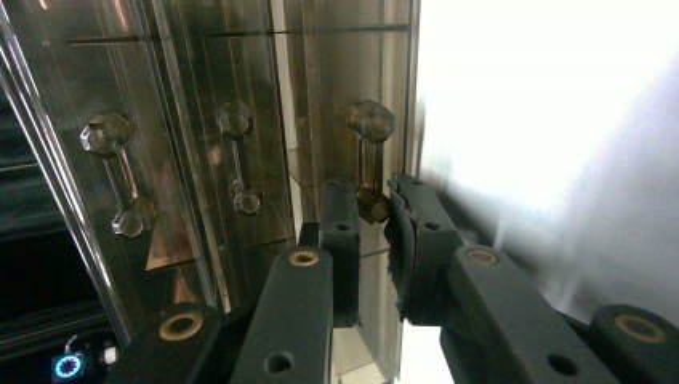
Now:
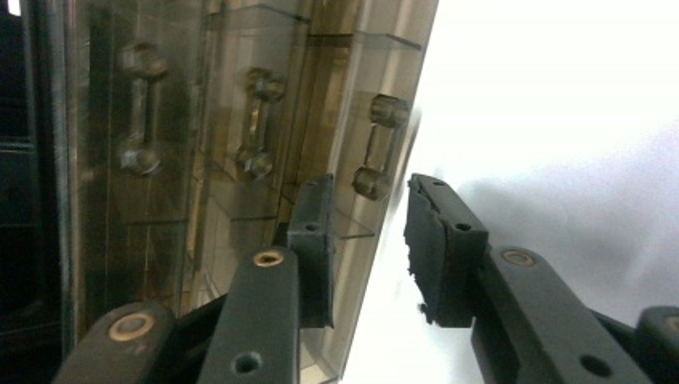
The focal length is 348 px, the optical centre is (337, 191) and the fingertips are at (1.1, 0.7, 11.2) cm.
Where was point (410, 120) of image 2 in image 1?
[415, 118]
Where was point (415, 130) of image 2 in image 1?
[422, 128]
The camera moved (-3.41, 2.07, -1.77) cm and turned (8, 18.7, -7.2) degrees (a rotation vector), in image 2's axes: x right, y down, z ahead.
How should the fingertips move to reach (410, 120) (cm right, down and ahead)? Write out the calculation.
In image 1: (415, 118)
Lens distortion: small
Corrected for the turn = (415, 118) rotated by (-8, -18.7, 7.2) degrees = (305, 172)
Shift in x = 305 - 410 = -105 px
Pixels from centre = 305 - 337 = -32 px
Depth = (focal length * move right - pixels from centre * move ahead) / shift = (348 * (-3.41) - (-32) * (-1.77)) / (-105) = (-1186.68 - 56.64) / (-105) = -1243.32 / (-105) = 11.8 cm
Right of the camera = (x - centre x) * depth / focal length = (410 - 337) * 11.8 / 348 = 2.5 cm
Down from the camera = (y - centre y) * depth / focal length = (120 - 191) * 11.8 / 348 = -2.4 cm
Offset = (right, down, depth) - fingertips = (2.5, -2.4, 11.8) - (1.1, 0.7, 11.2) = (1.4, -3.1, 0.6) cm
Is that point where the fingertips would close? no
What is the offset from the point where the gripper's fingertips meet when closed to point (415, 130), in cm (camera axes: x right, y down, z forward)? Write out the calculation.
In image 1: (422, 128)
Lens distortion: small
Corrected for the turn = (422, 128) rotated by (-8, -18.7, 7.2) degrees = (310, 182)
Shift in x = 310 - 415 = -105 px
Pixels from centre = 310 - 337 = -27 px
Depth = (focal length * move right - pixels from centre * move ahead) / shift = (348 * (-3.41) - (-27) * (-1.77)) / (-105) = (-1186.68 - 47.79) / (-105) = -1234.47 / (-105) = 11.8 cm
Right of the camera = (x - centre x) * depth / focal length = (415 - 337) * 11.8 / 348 = 2.6 cm
Down from the camera = (y - centre y) * depth / focal length = (130 - 191) * 11.8 / 348 = -2.1 cm
Offset = (right, down, depth) - fingertips = (2.6, -2.1, 11.8) - (1.1, 0.7, 11.2) = (1.5, -2.8, 0.6) cm
Is that point where the fingertips would close? no
